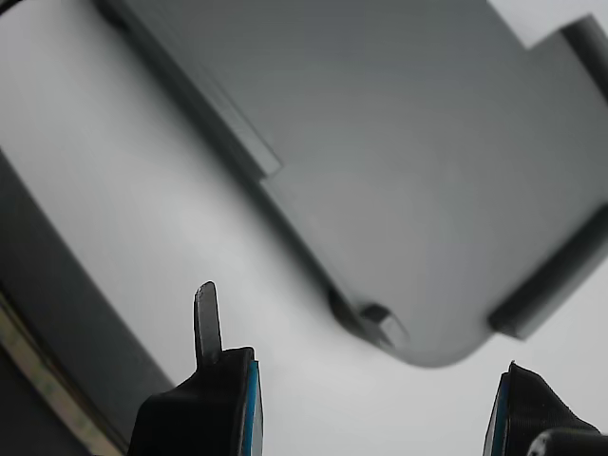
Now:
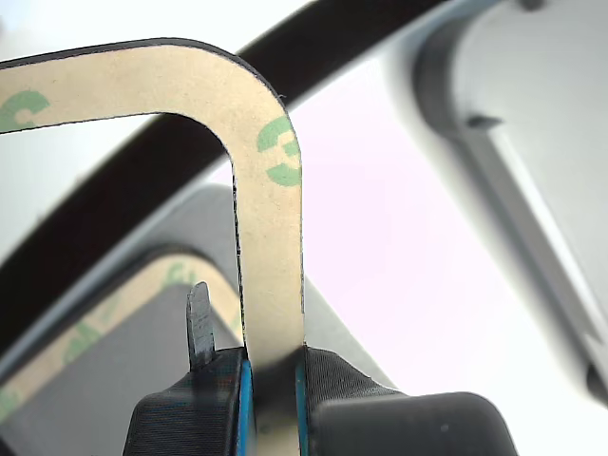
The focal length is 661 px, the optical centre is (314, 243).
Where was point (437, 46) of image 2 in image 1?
out of view
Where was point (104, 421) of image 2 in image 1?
out of view
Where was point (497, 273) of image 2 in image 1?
[181, 155]
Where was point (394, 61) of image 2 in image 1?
out of view
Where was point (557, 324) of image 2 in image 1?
[265, 222]
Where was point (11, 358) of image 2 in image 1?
out of view
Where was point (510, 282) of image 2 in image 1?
[198, 166]
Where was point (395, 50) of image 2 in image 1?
out of view
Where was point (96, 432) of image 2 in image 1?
out of view
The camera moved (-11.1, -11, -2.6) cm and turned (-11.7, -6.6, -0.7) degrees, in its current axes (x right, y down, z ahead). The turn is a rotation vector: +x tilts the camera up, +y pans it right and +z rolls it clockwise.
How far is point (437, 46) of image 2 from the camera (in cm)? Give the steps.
Same point in image 1: out of view, so can't triangulate
Estimated depth ≈ 27.0 cm
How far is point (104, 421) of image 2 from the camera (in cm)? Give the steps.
Same point in image 1: out of view, so can't triangulate
Estimated depth ≈ 28.6 cm
